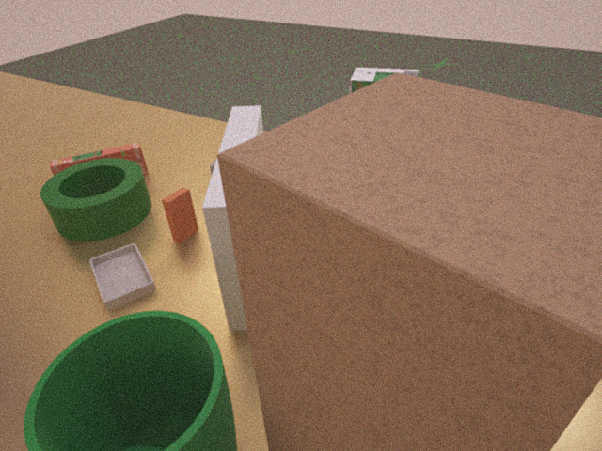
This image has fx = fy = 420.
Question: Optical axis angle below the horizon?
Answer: 37 degrees

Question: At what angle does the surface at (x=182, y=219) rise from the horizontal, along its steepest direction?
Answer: 90 degrees

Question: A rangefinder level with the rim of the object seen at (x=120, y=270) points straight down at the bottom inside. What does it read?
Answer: 1 centimeter

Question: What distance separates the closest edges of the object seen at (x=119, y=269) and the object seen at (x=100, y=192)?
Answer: 4 centimeters

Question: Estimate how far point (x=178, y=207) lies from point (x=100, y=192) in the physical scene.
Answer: 17 centimeters

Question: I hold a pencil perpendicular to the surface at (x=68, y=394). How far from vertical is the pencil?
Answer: 89 degrees

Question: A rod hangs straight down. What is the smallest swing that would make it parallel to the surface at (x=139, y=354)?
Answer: 2 degrees

